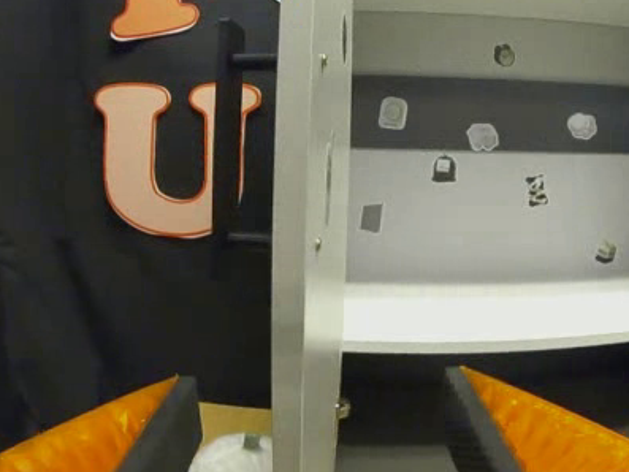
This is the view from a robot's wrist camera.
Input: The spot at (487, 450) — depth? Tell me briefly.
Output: About 11.4 centimetres from the camera.
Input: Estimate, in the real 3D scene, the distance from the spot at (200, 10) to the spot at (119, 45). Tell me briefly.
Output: About 17.8 centimetres apart.
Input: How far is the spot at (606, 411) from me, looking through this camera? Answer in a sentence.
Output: I'd say 59.0 centimetres.
